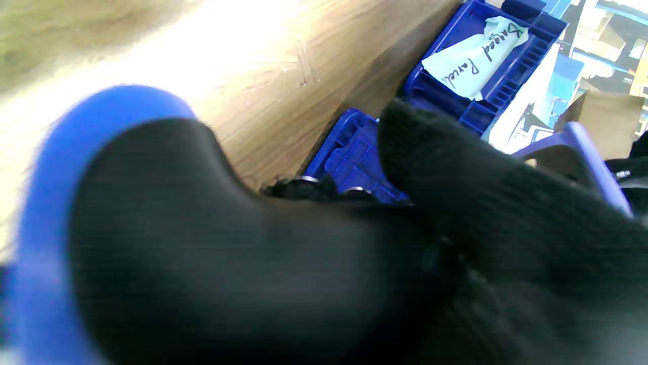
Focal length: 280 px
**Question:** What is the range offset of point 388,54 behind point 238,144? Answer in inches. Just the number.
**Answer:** 4.4

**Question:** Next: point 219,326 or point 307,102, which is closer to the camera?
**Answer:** point 219,326

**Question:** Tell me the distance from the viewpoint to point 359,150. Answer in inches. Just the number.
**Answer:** 12.0

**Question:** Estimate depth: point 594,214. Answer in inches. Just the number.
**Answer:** 2.0

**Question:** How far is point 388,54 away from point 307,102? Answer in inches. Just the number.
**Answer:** 5.6

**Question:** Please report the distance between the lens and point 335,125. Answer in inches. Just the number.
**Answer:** 12.6

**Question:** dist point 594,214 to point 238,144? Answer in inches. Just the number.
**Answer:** 8.8

